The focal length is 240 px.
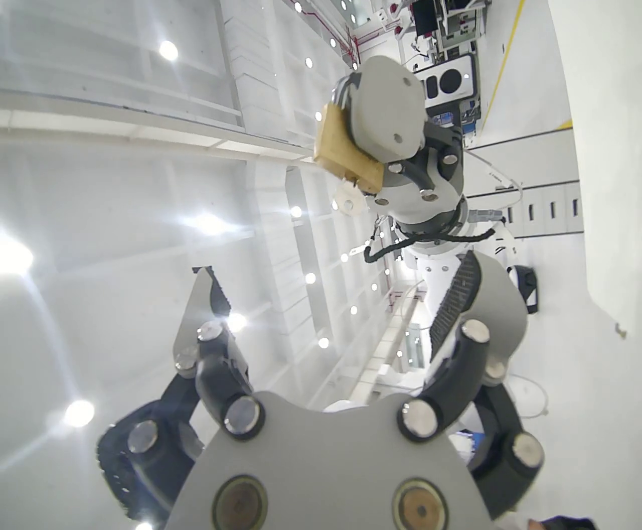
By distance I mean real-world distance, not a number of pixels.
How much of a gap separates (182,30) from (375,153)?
204.46 inches

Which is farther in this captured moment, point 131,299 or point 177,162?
point 177,162

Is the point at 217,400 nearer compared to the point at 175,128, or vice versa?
the point at 217,400

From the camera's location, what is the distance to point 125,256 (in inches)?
104.86

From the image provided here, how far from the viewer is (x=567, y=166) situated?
142.6cm

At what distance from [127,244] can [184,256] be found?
2.253 feet

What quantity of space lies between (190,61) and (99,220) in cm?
280.5

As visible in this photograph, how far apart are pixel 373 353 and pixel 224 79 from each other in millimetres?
6895

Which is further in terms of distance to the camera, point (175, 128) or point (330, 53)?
point (330, 53)

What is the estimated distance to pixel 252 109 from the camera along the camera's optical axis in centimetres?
394.1

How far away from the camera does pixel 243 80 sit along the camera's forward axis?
3.95m

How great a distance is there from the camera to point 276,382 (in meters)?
4.14

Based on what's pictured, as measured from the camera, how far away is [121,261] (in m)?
2.58

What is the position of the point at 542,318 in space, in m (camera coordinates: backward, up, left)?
(-2.461, -0.750, -2.360)

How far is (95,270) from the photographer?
237.1cm

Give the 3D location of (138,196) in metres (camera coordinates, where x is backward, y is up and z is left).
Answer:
(-2.909, 0.661, 2.326)

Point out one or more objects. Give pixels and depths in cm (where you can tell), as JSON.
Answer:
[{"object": "brass lock", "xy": [346, 151], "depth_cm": 14.6}, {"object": "key", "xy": [347, 200]}]

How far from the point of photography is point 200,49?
3.72 metres
